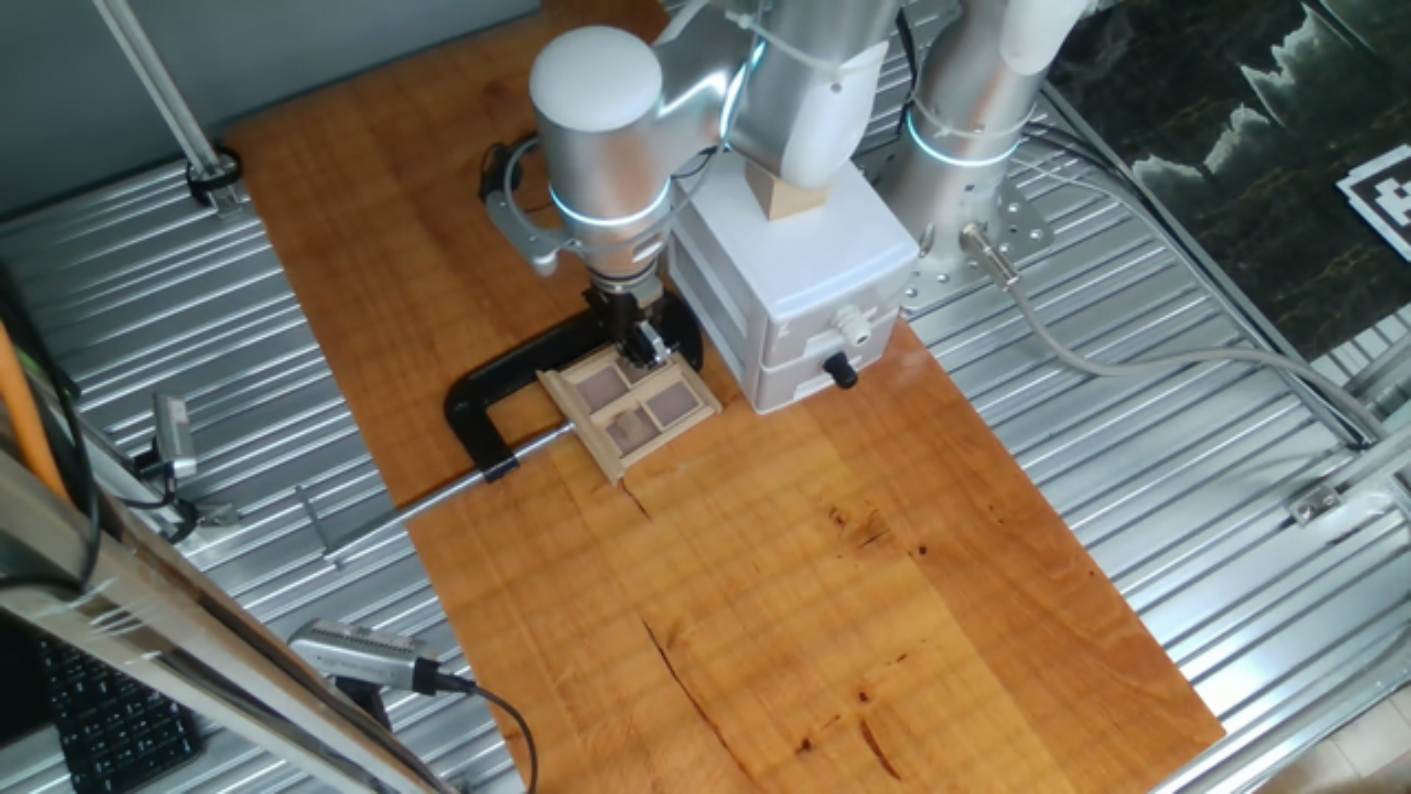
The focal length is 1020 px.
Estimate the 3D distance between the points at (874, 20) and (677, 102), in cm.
15.2
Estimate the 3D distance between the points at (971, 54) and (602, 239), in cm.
41.1
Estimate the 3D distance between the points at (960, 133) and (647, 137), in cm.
43.0
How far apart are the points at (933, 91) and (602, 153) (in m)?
0.440
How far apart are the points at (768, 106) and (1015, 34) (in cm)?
30.0
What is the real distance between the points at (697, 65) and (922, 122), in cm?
40.3
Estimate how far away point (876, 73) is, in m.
0.763
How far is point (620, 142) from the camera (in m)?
0.744
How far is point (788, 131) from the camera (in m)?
0.760
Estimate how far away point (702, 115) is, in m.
0.778
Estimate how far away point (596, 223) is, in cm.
83.9
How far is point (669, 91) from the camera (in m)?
0.741
